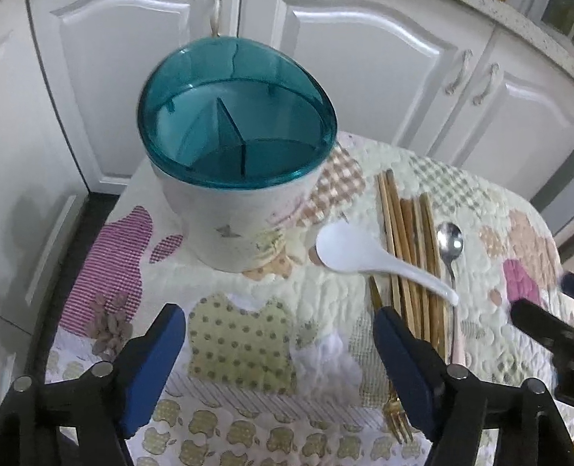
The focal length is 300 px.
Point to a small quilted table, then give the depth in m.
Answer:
(244, 347), 0.206 m

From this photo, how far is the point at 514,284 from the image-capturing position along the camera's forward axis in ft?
0.929

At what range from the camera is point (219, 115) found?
0.211m

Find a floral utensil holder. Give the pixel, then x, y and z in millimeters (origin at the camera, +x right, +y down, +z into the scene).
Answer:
[233,190], at (-26, -21, 144)

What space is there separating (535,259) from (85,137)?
94.7 cm

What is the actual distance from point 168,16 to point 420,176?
47.9cm

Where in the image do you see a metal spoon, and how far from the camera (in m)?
(450, 241), 0.279 m

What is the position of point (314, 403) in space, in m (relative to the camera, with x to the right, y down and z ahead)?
(0.020, 0.121, 0.190)

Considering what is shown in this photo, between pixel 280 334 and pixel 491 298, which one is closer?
pixel 280 334

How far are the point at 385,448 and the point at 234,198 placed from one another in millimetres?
205

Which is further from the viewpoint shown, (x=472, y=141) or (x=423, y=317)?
(x=472, y=141)

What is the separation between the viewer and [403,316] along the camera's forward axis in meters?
0.235

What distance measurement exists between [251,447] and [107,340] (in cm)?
12.9

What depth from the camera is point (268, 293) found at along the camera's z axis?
0.234 metres

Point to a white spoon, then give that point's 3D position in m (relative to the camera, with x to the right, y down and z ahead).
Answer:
(356, 253), at (0.064, 0.019, 0.270)

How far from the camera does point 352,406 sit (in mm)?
192

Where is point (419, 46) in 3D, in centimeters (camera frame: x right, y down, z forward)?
(23.7, -33.0, 42.2)

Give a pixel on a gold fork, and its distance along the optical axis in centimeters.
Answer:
(397,420), 18.7 centimeters

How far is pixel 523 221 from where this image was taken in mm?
348

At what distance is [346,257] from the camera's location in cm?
26.5

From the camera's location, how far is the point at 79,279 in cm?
21.3

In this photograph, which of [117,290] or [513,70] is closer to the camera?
[117,290]
